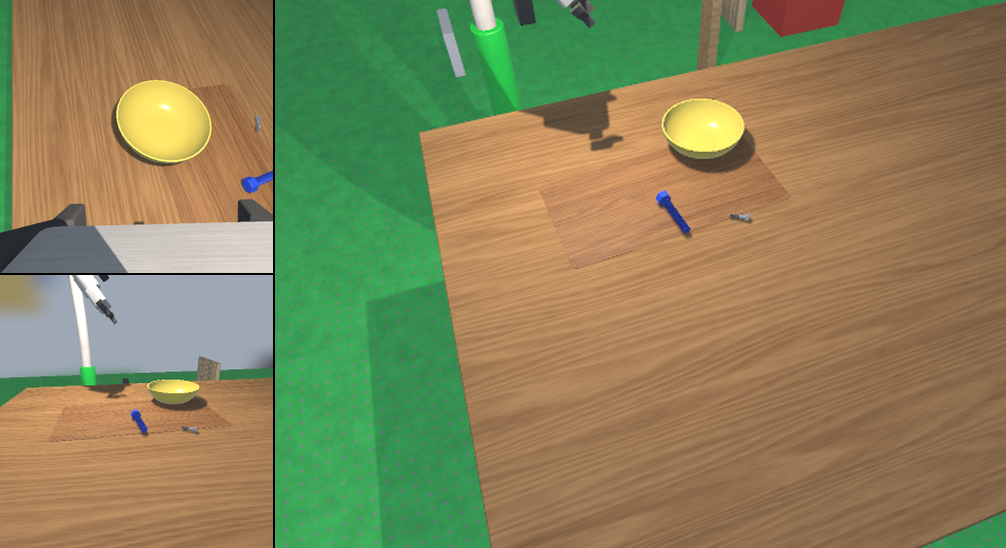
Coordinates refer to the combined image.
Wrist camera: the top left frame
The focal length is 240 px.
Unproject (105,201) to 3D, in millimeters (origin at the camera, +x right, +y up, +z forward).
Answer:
(-50, -105, 393)

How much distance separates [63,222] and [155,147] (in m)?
0.34

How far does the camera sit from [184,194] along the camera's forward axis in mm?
415

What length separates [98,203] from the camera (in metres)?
0.39

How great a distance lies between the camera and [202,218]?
0.40 m

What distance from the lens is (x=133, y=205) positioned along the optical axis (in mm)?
395

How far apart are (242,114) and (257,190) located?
0.600ft

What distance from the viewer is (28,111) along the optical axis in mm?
455

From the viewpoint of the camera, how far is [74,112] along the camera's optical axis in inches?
18.41

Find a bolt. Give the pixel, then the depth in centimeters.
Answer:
(254, 182), 41.7 centimeters

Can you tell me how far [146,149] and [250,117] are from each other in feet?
0.87

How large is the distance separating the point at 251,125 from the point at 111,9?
0.47m

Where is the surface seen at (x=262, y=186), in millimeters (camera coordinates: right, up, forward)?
(243, -96, 443)

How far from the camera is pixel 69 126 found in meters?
0.45

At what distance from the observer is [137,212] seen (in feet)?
1.28

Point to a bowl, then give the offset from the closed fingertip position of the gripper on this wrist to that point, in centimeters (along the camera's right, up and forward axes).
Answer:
(163, 121), offset (4.1, 7.2, 35.2)
